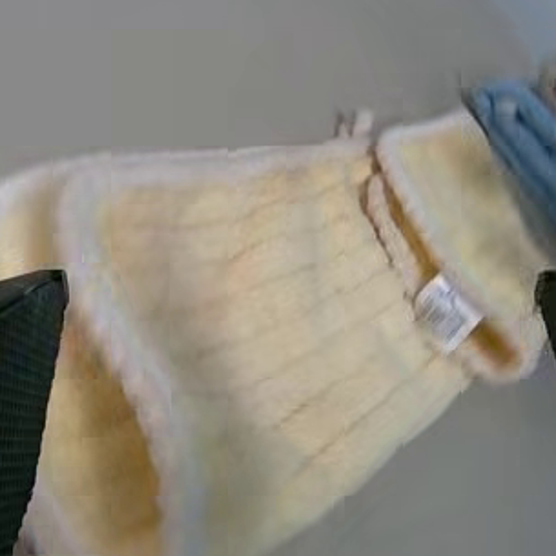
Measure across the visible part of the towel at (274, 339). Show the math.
Real size ~ 12.7 cm
Opposite edges: (208, 150), (333, 506)
Size in pixels = sqrt((333 - 208)**2 + (506 - 150)**2) = 377 px
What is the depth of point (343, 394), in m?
0.232
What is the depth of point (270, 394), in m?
0.208
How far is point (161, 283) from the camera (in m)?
0.201
